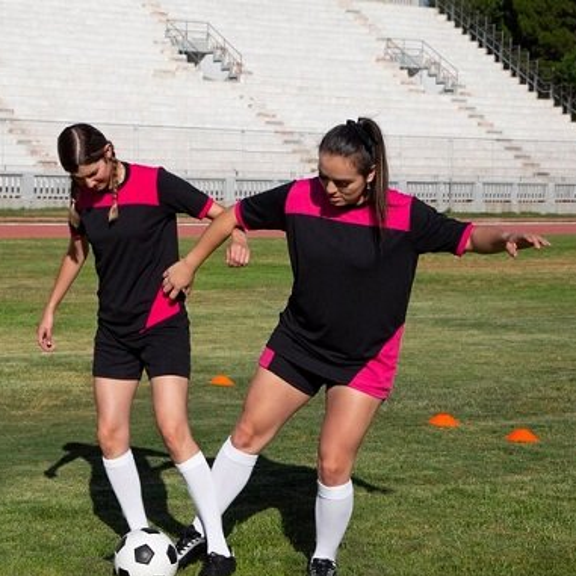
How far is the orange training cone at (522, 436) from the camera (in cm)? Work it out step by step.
Edge pixels: (506, 436), (537, 436)
Actual size: about 21.0 cm
Size in pixels = 537 - 506 = 31 px
Focal length: about 1560 px
Distance = focal length * actual size / size in pixels = 1560 * 21.0 / 31 = 1056.8 cm
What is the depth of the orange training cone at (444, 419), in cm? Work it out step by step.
Edge pixels: (428, 422), (460, 423)
Actual size: about 21.8 cm
Size in pixels = sqrt((460 - 428)^2 + (423 - 422)^2) = 32 px
Distance = focal length * actual size / size in pixels = 1560 * 21.8 / 32 = 1062.8 cm
